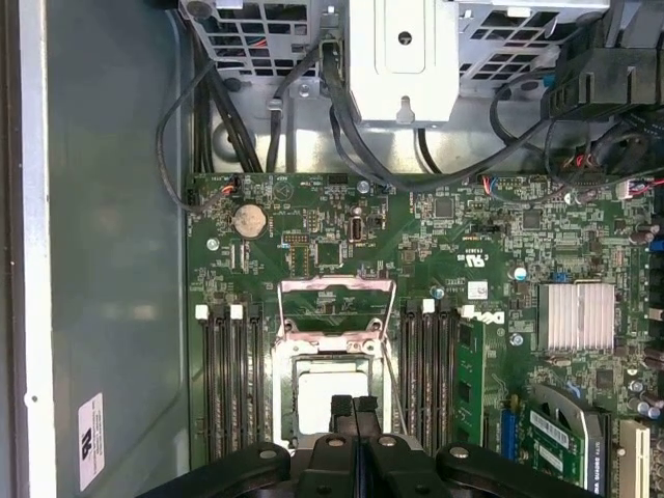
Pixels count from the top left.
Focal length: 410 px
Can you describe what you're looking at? I'm looking down into an open computer case with a green motherboard full of small parts, slots and connectors. Black cables run across the top near perforated metal brackets, and a bare metal side panel fills the left. My black gripper is at the bottom, in front of the processor socket.
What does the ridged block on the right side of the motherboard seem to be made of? It seems to be made of silvery metal, probably aluminum.
distance from the point at (337, 281) to the finned heatsink at (576, 315) in centimetres? Reply in plain English. The distance is about 15.2 cm.
Depth of the finned heatsink at (576, 315) minus depth of the spot at pixel (121, 371) in centimetres? Reply in plain English. Around 8.4 cm, I think.
Determine whether the spot at pixel (413, 288) or the spot at pixel (143, 208) is closer to the camera. Reply in plain English. The spot at pixel (143, 208) is in front.
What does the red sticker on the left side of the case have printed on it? The sticker on the left is white, not red, and it has dark markings on it.
How far from the camera would you say the point at (337, 281) is in centimetres? Reply in plain English. About 25.5 cm.
